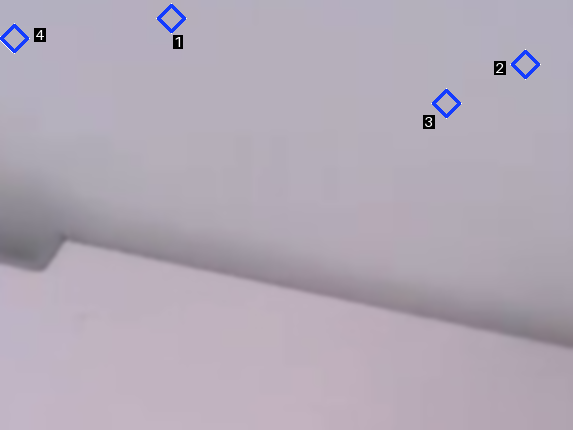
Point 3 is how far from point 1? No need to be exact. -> 14 cm
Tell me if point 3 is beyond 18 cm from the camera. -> yes
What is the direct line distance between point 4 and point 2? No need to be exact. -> 26 cm
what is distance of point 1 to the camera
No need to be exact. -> 44 cm
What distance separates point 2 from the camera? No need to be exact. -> 41 cm
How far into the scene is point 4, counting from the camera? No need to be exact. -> 46 cm
